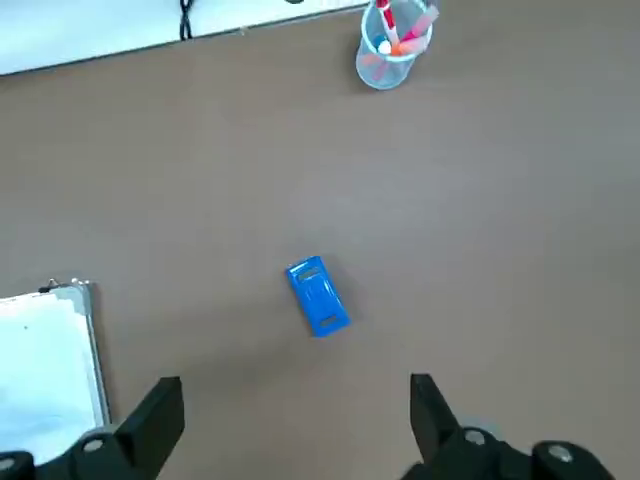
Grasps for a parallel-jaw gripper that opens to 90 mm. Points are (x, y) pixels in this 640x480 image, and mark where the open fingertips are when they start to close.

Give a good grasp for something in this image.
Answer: [[296, 305], [340, 284]]

